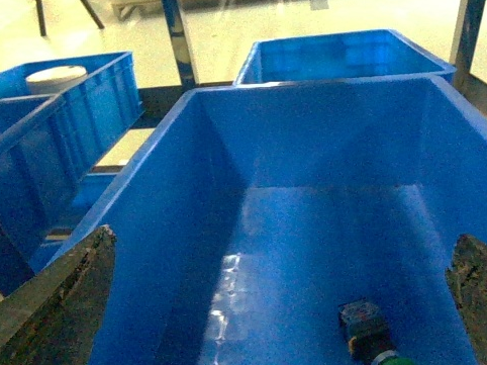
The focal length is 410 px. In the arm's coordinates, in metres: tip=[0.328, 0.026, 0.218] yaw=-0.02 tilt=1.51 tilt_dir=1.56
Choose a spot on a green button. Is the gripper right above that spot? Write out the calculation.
Green button: at (378, 345)
Going straight down, the gripper lands: below the picture
Error right in the picture ≈ 0.066 m
Error up in the picture ≈ 0.127 m
Picture right, in the arm's axes = (cos(yaw), sin(yaw)) = (cos(-0.02), sin(-0.02)) = (1.000, -0.020)
Picture up, in the arm's axes = (-sin(yaw), cos(yaw)) = (0.020, 1.000)
Move = error right × picture right + error up × picture up = 0.066 × (1.000, -0.020) + 0.127 × (0.020, 1.000) = (0.069, 0.126) m
Goal = tip + move = (0.328, 0.026) + (0.069, 0.126) = (0.397, 0.152) m
Distance to move = √(0.069² + 0.126²) = 0.144 m
Lined up (within 0.02 m)? 0.144 ≥ 0.02, so no
